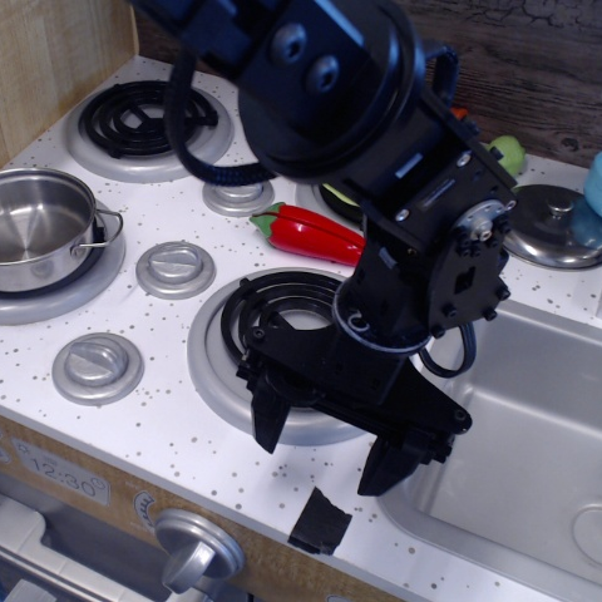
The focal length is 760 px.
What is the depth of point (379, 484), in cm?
35.3
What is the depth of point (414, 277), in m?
0.26
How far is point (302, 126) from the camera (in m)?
0.17
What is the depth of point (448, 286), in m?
0.25
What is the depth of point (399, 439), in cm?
33.1
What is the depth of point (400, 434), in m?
0.33
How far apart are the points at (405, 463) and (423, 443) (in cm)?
1.3
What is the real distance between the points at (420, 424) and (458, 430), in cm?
1.7
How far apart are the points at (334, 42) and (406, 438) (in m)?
0.21
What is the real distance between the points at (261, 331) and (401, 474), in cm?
8.9
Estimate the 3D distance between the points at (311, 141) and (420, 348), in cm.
13.3
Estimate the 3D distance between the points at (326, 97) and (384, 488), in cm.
23.1
